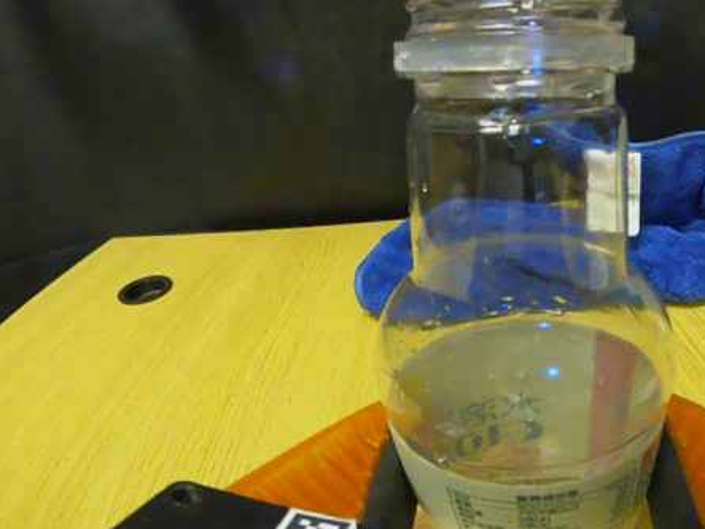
Is the point at (451,445) at a shallower depth than the table at (215,356)?
yes

What's the camera depth reading for the point at (635,365) (cm)? Use a full sentence.
In this image, the depth of the point at (635,365) is roughly 8.1 centimeters.

Relative to the camera, is the point at (428,373) nearer than the point at (677,298)?
yes

Estimate the camera's range to the point at (277,469). Use cm. Use a full sentence.
Judging by eye, the point at (277,469) is 11.1 centimeters from the camera.

How do the point at (572,255) and the point at (696,278) compare, which is closer to the camera? Use a full sentence.
Between the point at (572,255) and the point at (696,278), the one that comes first in depth is the point at (572,255).

Give an estimate of the distance between the point at (696,278) and the table at (215,356). Use cm. Use a full sentence.
The real-world distance between the point at (696,278) and the table at (215,356) is approximately 31.5 centimeters.

I'd like to know the distance between the point at (428,373) and the point at (635,365). Use cm. Use a full sentence.
The vector from the point at (428,373) to the point at (635,365) has a length of 3.8 centimeters.

Tell me how far it is between the point at (451,445) and the point at (677,298). Use cm. Use a full sentence.
The segment joining the point at (451,445) and the point at (677,298) has a length of 24.5 centimeters.

